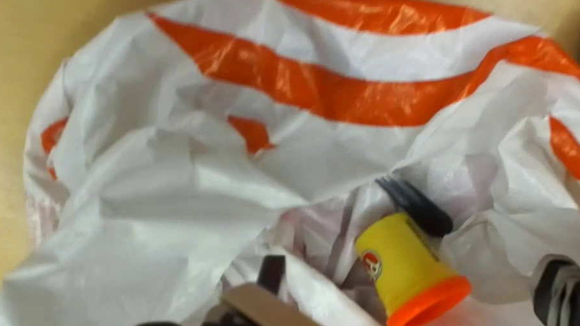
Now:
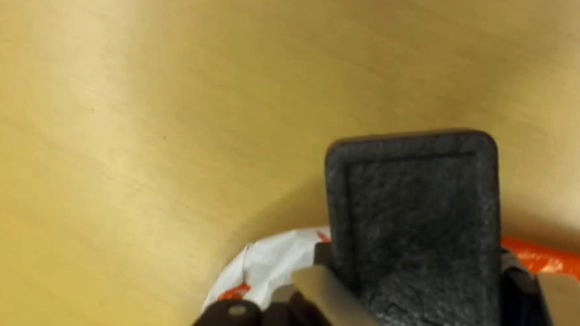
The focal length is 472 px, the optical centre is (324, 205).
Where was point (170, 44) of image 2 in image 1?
out of view
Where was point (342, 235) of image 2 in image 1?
moved
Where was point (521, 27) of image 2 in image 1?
out of view
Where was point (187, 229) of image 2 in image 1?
out of view
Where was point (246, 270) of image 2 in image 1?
[69, 93]
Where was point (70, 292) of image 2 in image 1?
out of view
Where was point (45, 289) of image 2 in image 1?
out of view
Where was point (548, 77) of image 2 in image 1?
out of view
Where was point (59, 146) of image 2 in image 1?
out of view
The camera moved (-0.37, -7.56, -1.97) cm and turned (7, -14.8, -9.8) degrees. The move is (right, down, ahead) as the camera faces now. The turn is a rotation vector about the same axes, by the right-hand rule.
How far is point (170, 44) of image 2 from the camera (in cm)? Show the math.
In image 1: out of view, so can't triangulate
Estimated depth ≈ 28.5 cm
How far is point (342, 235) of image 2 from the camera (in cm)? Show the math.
In image 1: it moved, so can't triangulate
Estimated depth ≈ 13.7 cm
